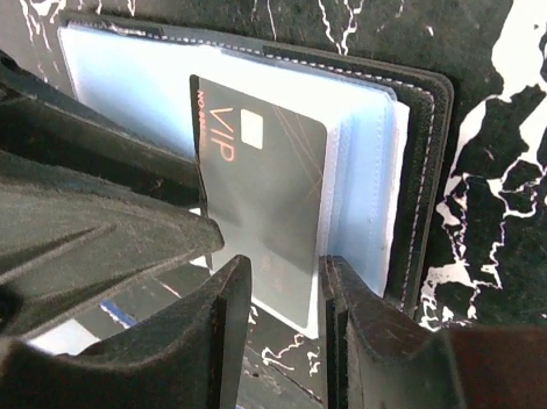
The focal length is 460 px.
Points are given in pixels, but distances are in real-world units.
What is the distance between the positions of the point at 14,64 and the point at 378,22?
122 millimetres

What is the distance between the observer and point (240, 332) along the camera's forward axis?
128mm

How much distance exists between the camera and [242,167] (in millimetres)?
156

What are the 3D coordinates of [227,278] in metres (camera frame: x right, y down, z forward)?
(-0.012, 0.020, 0.123)

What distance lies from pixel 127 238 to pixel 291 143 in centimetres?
5.9

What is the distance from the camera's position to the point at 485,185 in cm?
11.7

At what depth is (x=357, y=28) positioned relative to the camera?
0.392 feet

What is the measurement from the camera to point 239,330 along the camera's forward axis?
125 mm

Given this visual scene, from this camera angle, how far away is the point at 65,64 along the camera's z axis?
213 mm

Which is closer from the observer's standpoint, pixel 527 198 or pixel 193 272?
pixel 527 198

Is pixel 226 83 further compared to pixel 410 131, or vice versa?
pixel 226 83

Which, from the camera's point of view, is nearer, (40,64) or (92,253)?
(92,253)

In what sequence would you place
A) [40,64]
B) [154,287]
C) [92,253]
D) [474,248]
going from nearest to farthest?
[474,248]
[92,253]
[40,64]
[154,287]

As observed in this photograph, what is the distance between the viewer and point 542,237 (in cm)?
11.3

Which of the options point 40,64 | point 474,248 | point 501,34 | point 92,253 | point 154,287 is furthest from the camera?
point 154,287

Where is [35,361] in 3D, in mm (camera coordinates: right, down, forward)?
(-19, 13, 38)

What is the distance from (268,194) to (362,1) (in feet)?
0.22

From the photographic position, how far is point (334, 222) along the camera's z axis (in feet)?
0.46

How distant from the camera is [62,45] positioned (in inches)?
8.05

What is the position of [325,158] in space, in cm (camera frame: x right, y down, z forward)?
(1.5, -1.3, 13.1)

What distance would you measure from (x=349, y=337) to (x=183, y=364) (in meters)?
0.03

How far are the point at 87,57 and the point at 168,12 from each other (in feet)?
0.17
